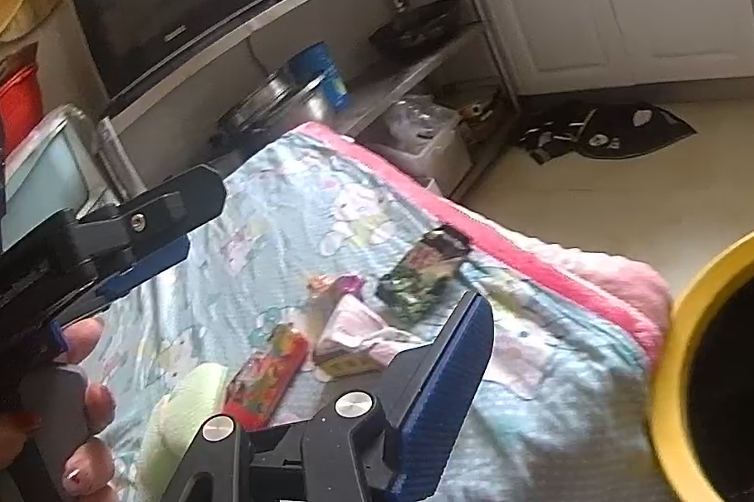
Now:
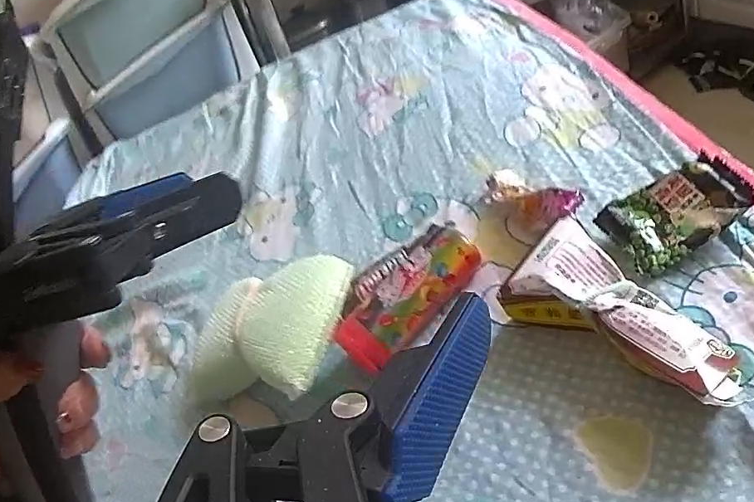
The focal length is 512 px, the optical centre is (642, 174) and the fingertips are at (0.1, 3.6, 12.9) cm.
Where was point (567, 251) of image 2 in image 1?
[346, 316]
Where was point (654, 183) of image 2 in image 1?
[408, 255]
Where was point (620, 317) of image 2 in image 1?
[380, 352]
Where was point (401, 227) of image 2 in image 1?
[261, 336]
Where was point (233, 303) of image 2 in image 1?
[156, 414]
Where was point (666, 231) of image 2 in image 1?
[419, 287]
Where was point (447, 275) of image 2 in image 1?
[285, 355]
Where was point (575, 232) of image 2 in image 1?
[352, 303]
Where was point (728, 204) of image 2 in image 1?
[455, 255]
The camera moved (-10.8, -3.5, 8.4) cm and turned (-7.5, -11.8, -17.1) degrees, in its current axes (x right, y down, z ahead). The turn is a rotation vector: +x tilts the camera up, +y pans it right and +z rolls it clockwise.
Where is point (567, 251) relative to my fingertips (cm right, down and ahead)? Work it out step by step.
In image 1: (346, 316)
Lens distortion: too large to triangulate
Estimated depth ~ 23.6 cm
Right of the camera = (x - centre x) * depth / focal length = (567 - 642) * 23.6 / 512 = -3.5 cm
Down from the camera = (y - centre y) * depth / focal length = (251 - 174) * 23.6 / 512 = 3.5 cm
From the fingertips = (right, down, depth) - fingertips = (-3.5, 3.5, 23.6) - (0.1, 3.6, 12.9) = (-3.6, -0.1, 10.7) cm
Between the fingers? no
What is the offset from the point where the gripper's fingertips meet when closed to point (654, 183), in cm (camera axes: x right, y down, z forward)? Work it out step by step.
In image 1: (408, 255)
Lens distortion: too large to triangulate
Estimated depth ~ 28.5 cm
Right of the camera = (x - centre x) * depth / focal length = (654 - 642) * 28.5 / 512 = 0.7 cm
Down from the camera = (y - centre y) * depth / focal length = (183 - 174) * 28.5 / 512 = 0.5 cm
From the fingertips = (right, down, depth) - fingertips = (0.7, 0.5, 28.5) - (0.1, 3.6, 12.9) = (0.6, -3.1, 15.6) cm
Between the fingers? no
